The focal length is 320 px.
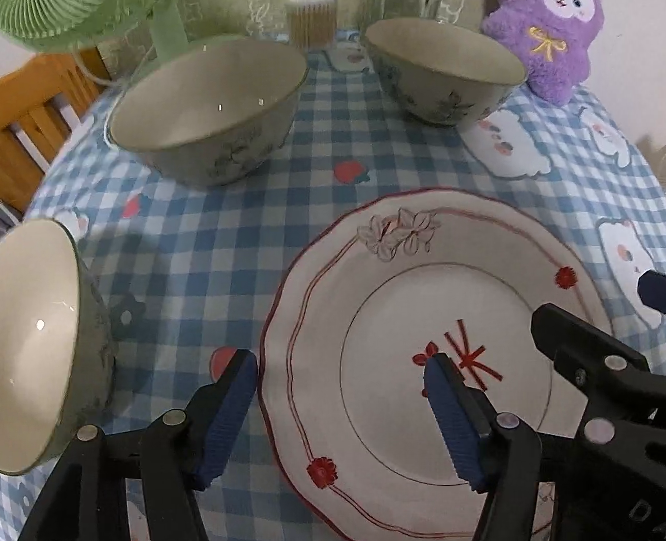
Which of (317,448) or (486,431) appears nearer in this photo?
(486,431)

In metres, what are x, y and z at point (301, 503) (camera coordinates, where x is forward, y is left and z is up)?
(0.118, 0.015, -0.107)

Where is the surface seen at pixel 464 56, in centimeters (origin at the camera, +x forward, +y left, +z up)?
(20.7, -11.1, 18.3)

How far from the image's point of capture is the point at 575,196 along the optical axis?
0.641 feet

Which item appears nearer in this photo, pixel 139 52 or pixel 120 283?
pixel 120 283

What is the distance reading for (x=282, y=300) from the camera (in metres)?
0.130

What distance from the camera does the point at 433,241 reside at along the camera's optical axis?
157 mm

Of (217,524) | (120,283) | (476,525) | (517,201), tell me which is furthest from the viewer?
(517,201)

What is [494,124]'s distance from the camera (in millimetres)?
233

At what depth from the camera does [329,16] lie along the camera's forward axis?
0.251 meters

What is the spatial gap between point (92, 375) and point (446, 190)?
0.614 feet

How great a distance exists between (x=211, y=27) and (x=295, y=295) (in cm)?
38.9

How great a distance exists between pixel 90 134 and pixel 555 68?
506mm

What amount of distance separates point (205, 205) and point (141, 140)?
63 mm

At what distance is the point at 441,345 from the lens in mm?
145

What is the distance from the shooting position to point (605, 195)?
20.0 cm

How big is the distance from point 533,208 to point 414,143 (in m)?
0.100

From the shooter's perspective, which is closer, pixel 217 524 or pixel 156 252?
pixel 217 524

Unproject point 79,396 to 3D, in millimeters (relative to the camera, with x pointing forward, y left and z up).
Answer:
(83, 95, -46)

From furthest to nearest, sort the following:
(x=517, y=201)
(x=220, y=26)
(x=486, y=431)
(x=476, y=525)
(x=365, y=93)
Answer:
(x=220, y=26)
(x=365, y=93)
(x=517, y=201)
(x=476, y=525)
(x=486, y=431)

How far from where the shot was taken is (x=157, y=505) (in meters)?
0.045

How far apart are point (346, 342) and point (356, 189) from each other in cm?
10.0

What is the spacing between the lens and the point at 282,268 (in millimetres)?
173
